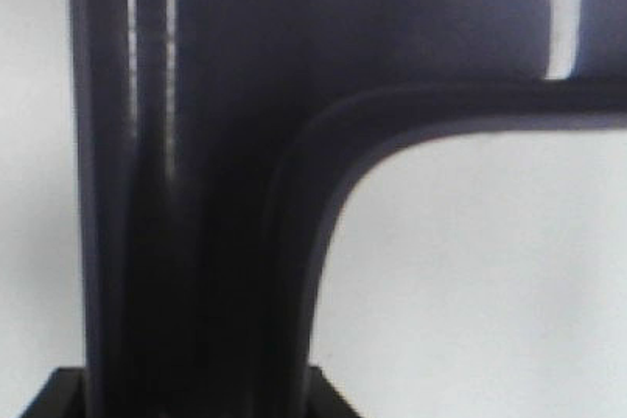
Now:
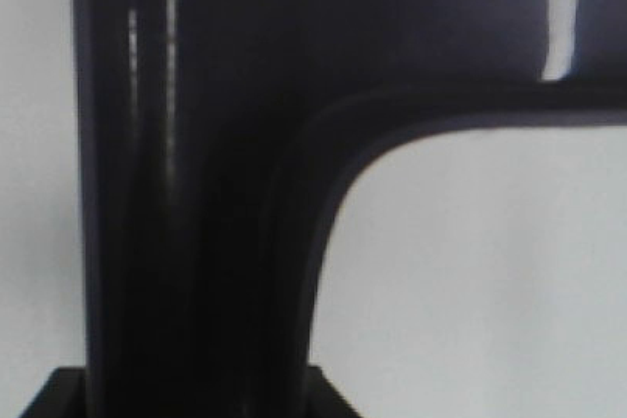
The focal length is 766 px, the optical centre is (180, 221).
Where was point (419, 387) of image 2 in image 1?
[458, 408]
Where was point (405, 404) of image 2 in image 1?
out of view
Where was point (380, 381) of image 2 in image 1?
[414, 401]
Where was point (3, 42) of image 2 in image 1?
out of view
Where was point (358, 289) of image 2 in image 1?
[393, 298]
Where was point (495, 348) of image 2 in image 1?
[548, 366]
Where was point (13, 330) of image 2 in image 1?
out of view
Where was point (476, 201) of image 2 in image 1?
[536, 197]
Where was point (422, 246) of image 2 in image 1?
[470, 249]
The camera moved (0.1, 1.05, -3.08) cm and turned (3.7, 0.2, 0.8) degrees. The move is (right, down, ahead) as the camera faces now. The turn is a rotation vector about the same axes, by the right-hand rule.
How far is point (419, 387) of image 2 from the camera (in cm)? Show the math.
In image 1: (458, 408)
Lens distortion: small
With the camera's turn undone = (458, 408) rotated by (-3.7, -0.2, -0.8) degrees = (463, 457)
Parallax in y = 457 − 387 = 70 px
Pixels from centre = 457 − 221 = 236 px
Depth = (focal length × move down − pixels from centre × move ahead) ÷ parallax = (766 × 1.05 − 236 × (-3.08)) ÷ 70 = (804.3 − (-726.88)) ÷ 70 = 1531.18 ÷ 70 = 21.9 cm
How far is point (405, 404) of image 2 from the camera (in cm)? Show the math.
In image 1: out of view, so can't triangulate
Estimated depth ≈ 21.9 cm
